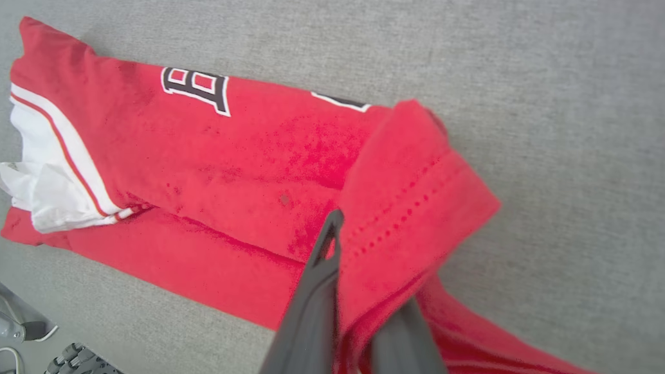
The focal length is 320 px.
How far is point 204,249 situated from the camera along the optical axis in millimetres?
191

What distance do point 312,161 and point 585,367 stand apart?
0.522 feet

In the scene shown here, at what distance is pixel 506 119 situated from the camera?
0.486 feet

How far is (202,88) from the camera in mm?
204

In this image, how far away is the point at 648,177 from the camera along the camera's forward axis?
124 millimetres

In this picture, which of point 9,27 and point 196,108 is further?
point 9,27

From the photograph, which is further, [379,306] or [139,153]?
[139,153]

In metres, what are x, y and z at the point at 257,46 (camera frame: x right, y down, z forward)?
(-0.048, -0.090, 0.208)

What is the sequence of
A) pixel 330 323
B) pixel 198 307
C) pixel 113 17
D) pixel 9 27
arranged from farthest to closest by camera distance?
pixel 9 27, pixel 113 17, pixel 198 307, pixel 330 323

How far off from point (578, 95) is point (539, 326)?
0.107m

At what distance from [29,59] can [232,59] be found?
163 mm

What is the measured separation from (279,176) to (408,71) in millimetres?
91

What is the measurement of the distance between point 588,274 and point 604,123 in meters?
0.068

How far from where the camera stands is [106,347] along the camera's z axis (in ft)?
0.775

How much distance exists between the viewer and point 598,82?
137 millimetres

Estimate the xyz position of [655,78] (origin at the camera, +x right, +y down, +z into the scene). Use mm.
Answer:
(144, -49, 129)

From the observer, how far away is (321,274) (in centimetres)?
7.6

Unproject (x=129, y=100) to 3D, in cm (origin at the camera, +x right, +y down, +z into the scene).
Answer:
(-13.9, -5.9, 22.2)

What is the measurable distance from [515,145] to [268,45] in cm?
15.7

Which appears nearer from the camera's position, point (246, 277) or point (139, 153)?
point (246, 277)

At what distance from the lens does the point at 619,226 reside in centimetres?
12.5

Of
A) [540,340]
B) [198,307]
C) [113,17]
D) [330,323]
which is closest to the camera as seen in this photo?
[330,323]

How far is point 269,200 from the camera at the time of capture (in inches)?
6.79
